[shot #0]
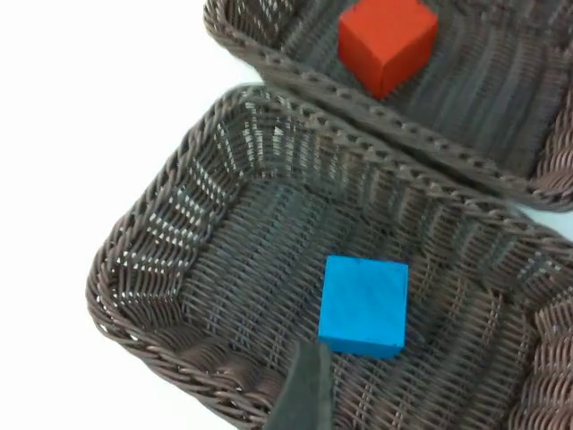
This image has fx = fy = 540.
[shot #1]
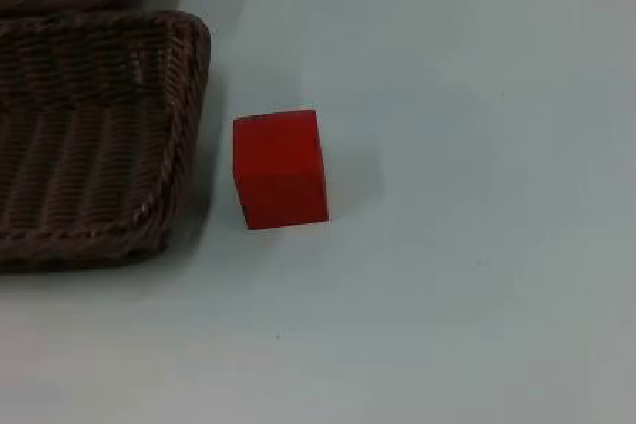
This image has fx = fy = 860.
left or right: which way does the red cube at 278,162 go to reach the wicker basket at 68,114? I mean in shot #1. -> Left.
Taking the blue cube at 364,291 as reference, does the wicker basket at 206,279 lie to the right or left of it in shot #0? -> Left.
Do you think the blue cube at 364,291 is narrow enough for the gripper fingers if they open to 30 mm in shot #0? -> No.
